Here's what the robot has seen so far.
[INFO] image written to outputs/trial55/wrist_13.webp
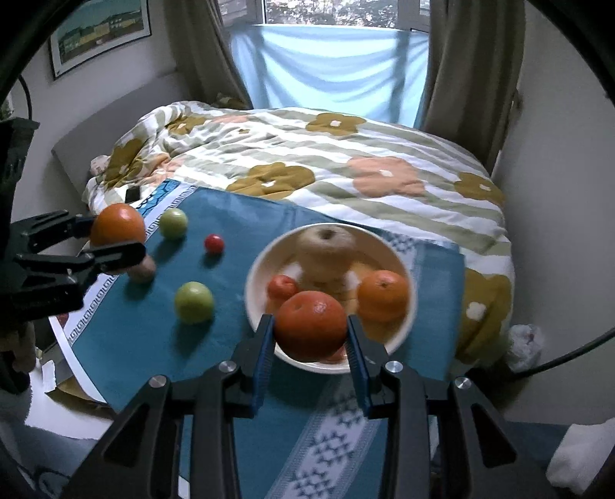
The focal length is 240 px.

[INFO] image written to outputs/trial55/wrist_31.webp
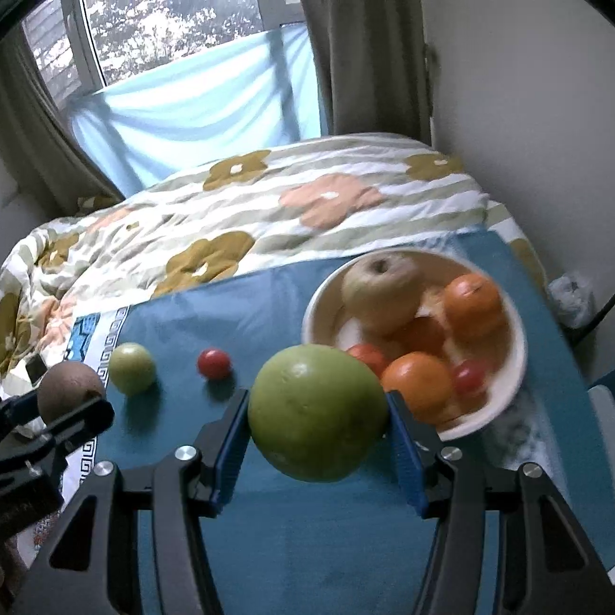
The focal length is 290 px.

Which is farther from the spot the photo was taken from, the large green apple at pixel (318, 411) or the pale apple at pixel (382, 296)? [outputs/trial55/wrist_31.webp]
the pale apple
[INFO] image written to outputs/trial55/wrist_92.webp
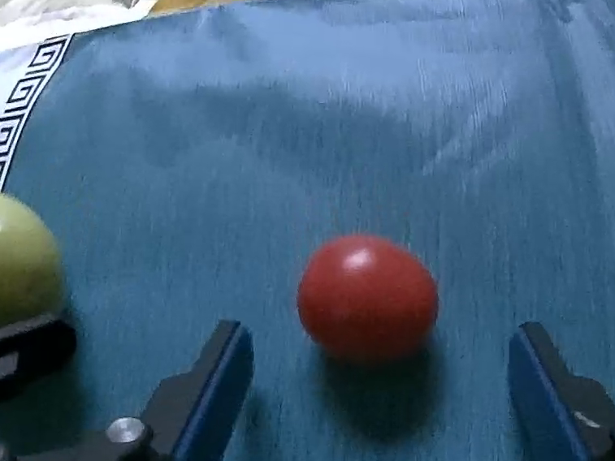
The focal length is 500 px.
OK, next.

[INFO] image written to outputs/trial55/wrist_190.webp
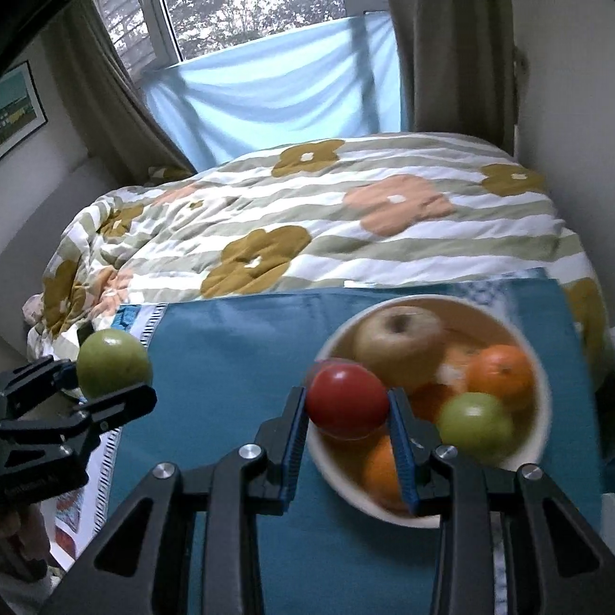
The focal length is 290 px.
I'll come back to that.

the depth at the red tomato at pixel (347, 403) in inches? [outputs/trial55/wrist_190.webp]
4.0 inches
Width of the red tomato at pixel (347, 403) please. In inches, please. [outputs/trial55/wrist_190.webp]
1.3 inches
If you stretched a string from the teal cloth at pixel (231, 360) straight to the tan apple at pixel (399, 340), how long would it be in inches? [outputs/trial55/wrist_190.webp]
7.6 inches
